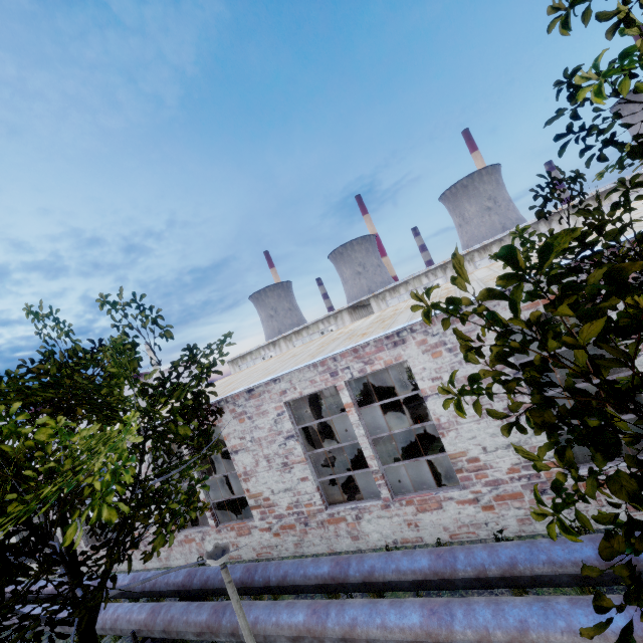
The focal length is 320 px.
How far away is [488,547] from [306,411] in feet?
25.5

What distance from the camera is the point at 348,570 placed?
6082 millimetres

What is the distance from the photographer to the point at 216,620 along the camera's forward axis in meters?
6.20

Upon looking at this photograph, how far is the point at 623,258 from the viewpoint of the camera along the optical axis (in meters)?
3.23

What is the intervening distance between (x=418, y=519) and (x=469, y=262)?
928 inches

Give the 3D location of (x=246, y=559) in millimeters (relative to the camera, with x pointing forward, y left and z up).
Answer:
(10156, 2365, -7506)

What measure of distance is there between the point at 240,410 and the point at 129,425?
235 inches

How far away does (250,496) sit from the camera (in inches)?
387

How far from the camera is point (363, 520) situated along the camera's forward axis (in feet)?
27.4

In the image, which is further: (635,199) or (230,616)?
(230,616)

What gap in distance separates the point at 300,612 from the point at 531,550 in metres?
3.88

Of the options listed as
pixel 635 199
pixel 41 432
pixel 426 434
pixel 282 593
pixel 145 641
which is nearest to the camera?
pixel 635 199

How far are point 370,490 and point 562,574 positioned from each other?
23.4 ft

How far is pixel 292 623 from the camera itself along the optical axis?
5.41m

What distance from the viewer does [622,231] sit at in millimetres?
3387

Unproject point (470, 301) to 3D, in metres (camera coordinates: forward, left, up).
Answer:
(1.35, -0.63, 0.08)

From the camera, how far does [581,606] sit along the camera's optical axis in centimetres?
382

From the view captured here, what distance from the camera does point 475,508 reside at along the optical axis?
7.17 meters

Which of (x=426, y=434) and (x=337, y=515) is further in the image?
(x=426, y=434)

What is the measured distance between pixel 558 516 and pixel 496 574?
14.5ft

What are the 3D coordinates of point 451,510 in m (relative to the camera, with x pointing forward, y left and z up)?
(7.39, -2.99, -4.35)

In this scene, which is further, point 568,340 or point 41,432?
point 41,432

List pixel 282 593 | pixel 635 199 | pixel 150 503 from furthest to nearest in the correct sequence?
1. pixel 282 593
2. pixel 150 503
3. pixel 635 199
